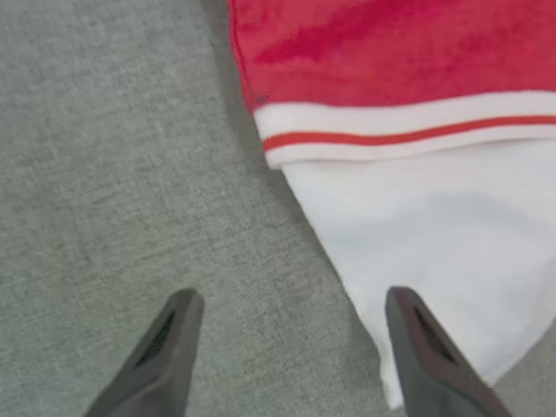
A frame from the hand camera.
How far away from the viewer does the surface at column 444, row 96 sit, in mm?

~150 mm

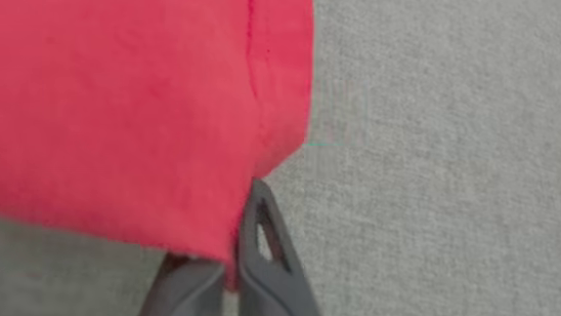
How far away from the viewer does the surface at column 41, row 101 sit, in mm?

~113 mm

